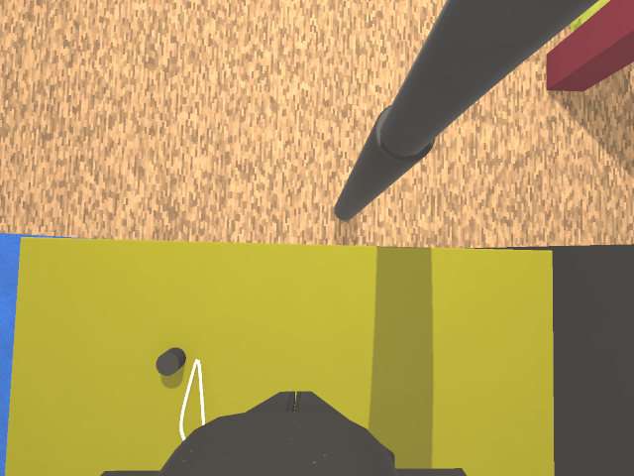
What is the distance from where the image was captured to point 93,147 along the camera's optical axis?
1.280 meters

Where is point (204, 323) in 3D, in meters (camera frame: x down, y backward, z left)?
(0.124, -0.453, 0.162)

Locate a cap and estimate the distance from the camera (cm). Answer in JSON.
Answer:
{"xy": [170, 361], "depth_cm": 42.6}

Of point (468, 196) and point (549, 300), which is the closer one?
point (549, 300)

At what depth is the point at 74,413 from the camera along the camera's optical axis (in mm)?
445

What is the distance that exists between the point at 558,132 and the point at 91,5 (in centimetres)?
201.3

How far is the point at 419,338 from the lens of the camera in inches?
17.98

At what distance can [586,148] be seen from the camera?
130.9 centimetres

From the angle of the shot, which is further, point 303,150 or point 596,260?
point 303,150

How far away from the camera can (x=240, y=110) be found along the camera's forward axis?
1295mm

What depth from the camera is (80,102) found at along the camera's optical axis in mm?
1287

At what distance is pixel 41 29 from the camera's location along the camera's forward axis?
129.8cm

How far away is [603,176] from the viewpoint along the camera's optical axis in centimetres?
130.4

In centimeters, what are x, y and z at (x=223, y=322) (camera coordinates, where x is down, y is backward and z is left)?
(12.2, -45.4, 13.5)

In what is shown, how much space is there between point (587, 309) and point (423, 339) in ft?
0.858

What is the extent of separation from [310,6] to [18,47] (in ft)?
3.996

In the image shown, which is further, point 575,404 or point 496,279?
point 575,404

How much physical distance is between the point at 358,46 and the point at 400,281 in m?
1.217
